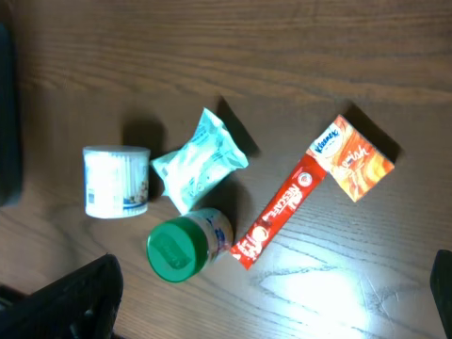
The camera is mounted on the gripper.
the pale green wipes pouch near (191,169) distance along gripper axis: 26 centimeters
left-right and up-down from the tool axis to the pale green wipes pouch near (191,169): Left by 10 centimeters; down by 8 centimeters
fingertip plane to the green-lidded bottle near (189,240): 18 centimeters
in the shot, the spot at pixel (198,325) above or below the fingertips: Below
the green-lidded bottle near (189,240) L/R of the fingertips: Left
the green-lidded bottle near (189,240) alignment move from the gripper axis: Left by 8 centimeters; down by 12 centimeters
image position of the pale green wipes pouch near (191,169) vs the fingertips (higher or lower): Higher
